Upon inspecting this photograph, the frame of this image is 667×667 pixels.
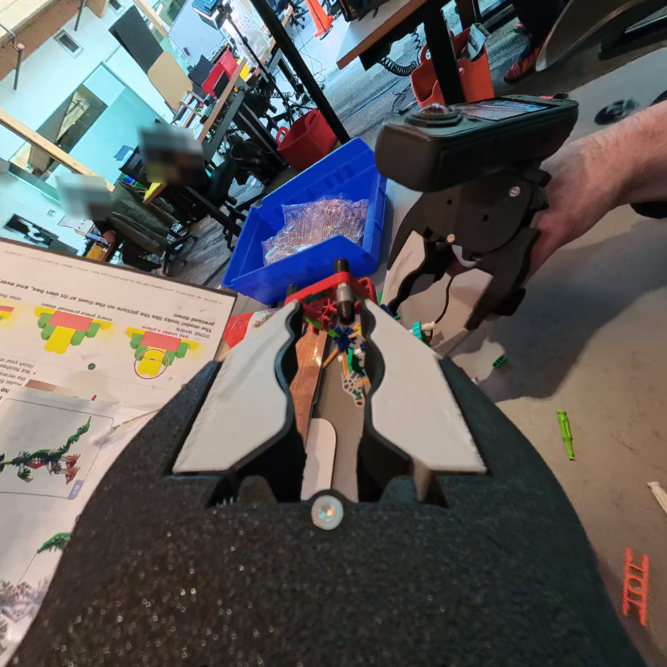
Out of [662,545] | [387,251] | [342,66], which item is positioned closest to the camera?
[662,545]

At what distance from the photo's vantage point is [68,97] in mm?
4892

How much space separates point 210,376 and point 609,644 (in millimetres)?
96

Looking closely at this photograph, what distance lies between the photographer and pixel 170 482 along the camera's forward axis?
60 mm

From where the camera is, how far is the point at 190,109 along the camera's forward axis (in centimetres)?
206.3

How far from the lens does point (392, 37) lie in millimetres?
1131

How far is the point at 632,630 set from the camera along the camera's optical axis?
17.3 cm

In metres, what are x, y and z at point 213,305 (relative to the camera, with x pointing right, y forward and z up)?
(-0.129, 0.299, 0.030)

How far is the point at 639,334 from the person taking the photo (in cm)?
22.9

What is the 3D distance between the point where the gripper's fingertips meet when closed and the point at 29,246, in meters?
0.354

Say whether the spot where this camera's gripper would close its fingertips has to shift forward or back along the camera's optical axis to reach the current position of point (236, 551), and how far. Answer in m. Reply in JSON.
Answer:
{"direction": "back", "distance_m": 0.105}

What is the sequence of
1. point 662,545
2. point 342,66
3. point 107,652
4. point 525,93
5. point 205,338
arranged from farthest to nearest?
point 525,93 > point 342,66 > point 205,338 > point 662,545 > point 107,652

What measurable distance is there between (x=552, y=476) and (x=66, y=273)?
1.325ft

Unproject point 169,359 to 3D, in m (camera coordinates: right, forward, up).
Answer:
(-0.161, 0.275, -0.025)

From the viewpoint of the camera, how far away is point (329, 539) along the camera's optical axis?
0.050m

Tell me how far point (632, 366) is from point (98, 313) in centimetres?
47.8

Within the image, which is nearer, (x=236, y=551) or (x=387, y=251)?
(x=236, y=551)

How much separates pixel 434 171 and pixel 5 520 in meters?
0.365

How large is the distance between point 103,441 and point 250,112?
10.886 ft

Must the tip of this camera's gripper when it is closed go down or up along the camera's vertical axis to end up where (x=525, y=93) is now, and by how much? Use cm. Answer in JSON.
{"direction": "up", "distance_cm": 118.2}

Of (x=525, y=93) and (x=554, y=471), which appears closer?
(x=554, y=471)

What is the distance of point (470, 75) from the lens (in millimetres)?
1305

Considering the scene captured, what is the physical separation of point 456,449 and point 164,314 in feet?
0.998

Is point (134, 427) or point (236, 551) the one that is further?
point (134, 427)

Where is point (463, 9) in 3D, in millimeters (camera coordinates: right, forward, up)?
(801, 1727, 1999)

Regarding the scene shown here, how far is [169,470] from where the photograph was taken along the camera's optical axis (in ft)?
0.204

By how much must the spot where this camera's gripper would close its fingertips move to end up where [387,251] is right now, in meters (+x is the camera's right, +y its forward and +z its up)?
(0.087, 0.295, 0.115)
